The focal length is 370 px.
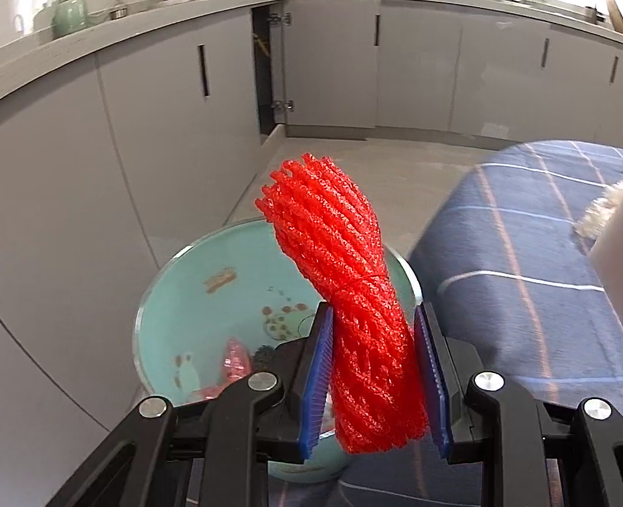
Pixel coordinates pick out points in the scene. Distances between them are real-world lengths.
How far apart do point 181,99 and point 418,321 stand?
89.8cm

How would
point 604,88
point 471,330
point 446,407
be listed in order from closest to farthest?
point 446,407 → point 471,330 → point 604,88

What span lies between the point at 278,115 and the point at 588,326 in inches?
71.16

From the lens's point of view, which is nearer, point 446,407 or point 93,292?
point 446,407

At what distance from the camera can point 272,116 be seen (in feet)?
5.97

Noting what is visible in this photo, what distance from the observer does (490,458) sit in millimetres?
59

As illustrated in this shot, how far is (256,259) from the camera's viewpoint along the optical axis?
370 millimetres

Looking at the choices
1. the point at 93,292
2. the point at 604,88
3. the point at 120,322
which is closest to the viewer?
the point at 93,292

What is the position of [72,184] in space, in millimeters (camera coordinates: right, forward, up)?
(-422, 530, 106)

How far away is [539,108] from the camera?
1.46 m

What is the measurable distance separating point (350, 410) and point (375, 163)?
63.67 inches

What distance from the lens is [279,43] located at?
153.6 centimetres

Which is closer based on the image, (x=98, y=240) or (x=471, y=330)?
(x=471, y=330)

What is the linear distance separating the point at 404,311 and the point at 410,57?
5.167 feet

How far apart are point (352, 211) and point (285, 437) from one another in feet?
0.27

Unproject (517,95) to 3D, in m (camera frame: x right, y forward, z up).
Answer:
(0.984, 1.450, 0.768)

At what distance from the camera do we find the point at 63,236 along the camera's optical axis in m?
0.53

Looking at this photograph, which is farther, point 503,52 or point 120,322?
point 503,52

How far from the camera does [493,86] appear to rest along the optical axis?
146.3cm

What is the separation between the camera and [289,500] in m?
0.34

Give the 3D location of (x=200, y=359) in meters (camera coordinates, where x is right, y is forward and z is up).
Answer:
(-0.115, 0.350, -0.107)

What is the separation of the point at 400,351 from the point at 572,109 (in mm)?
1980

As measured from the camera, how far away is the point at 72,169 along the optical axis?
20.62 inches
